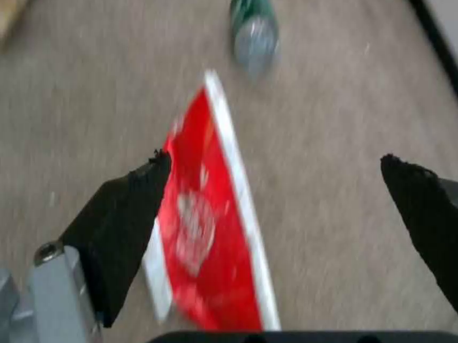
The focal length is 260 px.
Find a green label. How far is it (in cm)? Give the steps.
Position in the image: (250, 1)
Endpoints: (230, 13), (269, 1)
Size in pixels = √((269 − 230)² + (13 − 1)²) = 41 px
True size ≈ 5.4 cm
Depth = focal length × true size ÷ size in pixels = 260 × 5.4 ÷ 41 = 34.2 cm
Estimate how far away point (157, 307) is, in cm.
20.6
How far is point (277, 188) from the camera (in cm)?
32.0
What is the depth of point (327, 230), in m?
0.341
